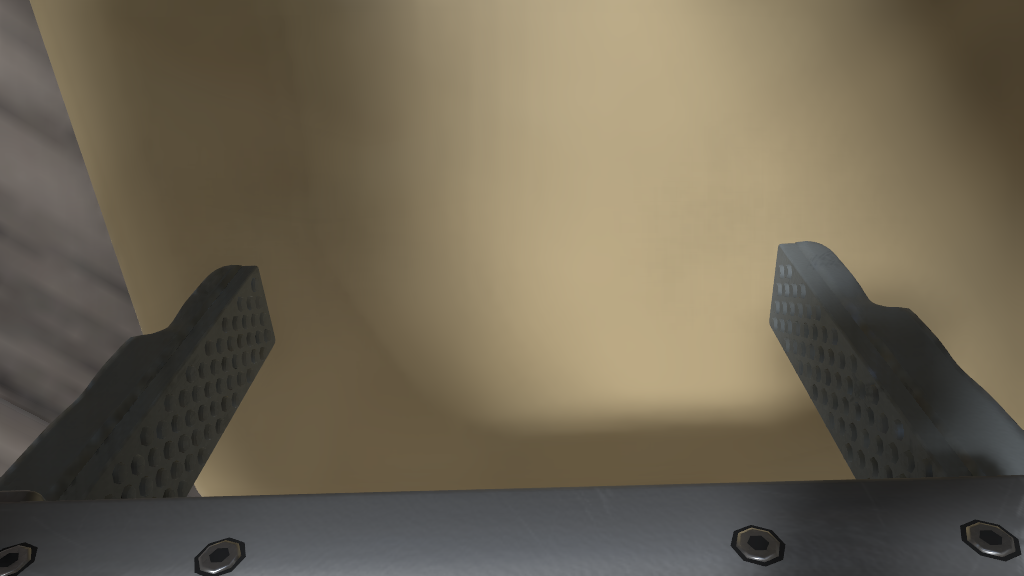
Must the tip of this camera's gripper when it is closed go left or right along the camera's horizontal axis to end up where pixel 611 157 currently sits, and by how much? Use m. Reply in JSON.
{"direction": "right", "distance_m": 0.023}

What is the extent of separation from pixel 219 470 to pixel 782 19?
19.7cm

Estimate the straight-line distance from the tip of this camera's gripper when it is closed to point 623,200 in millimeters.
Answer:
40

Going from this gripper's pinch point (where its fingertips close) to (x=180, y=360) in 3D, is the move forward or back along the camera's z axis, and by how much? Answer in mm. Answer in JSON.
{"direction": "back", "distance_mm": 36}

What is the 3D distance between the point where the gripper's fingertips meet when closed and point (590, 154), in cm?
4.0

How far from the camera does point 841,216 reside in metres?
0.18

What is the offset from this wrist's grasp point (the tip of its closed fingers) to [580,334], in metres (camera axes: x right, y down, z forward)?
(0.018, 0.011, 0.037)

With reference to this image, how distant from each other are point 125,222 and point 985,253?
0.22m

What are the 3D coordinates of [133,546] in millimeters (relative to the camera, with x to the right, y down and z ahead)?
(-37, 25, 73)

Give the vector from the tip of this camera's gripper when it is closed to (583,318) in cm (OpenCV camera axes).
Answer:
(1.8, 0.7, 3.5)

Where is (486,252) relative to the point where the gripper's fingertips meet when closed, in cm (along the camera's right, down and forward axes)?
(-0.7, -1.0, 2.6)

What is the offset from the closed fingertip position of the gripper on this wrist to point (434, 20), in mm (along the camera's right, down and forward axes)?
(-18, -61, 1)

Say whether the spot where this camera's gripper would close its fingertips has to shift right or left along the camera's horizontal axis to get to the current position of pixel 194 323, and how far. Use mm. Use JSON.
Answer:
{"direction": "left", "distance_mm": 60}

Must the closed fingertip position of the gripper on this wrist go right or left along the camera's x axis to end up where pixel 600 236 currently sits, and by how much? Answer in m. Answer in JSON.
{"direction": "right", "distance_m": 0.021}

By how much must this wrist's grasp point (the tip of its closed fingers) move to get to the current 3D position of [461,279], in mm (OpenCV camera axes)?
(-14, -4, 30)

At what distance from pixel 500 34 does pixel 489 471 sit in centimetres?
12.6

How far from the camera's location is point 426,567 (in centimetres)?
6.8

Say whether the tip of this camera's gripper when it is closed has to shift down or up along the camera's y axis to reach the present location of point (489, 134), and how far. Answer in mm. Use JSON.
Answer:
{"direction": "up", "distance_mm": 38}

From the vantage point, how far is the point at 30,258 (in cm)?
23.8

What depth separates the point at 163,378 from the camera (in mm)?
123
